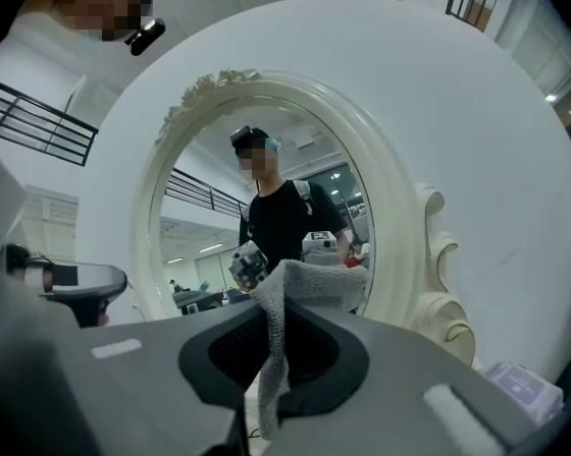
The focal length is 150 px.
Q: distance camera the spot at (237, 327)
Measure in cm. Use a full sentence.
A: From the lens, the spot at (237, 327) is about 6.6 centimetres away.
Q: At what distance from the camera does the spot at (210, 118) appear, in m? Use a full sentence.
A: From the lens, the spot at (210, 118) is about 0.310 metres away.
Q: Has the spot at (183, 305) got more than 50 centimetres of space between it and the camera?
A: Yes
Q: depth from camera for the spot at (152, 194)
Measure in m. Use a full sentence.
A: The range from the camera to the spot at (152, 194) is 0.300 metres.
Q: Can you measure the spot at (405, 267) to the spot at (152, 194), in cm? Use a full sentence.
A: The distance separating the spot at (405, 267) and the spot at (152, 194) is roughly 50.1 centimetres.
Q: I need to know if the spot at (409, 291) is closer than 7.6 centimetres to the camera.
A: No
